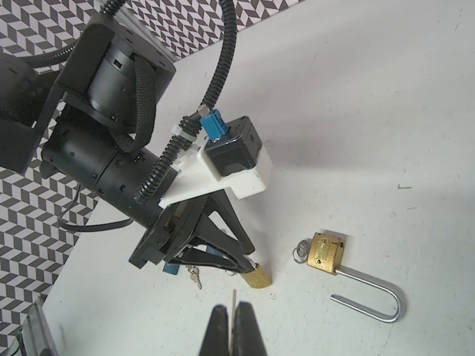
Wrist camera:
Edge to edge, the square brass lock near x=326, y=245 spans one inch.
